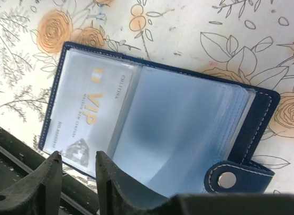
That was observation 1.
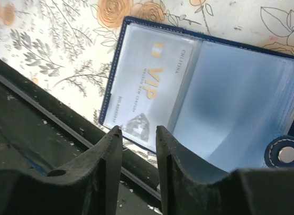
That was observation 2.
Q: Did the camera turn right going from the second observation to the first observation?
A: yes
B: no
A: A: yes
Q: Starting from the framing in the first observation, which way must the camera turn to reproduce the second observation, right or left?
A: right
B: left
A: B: left
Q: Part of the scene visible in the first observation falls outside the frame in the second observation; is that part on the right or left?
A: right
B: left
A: A: right
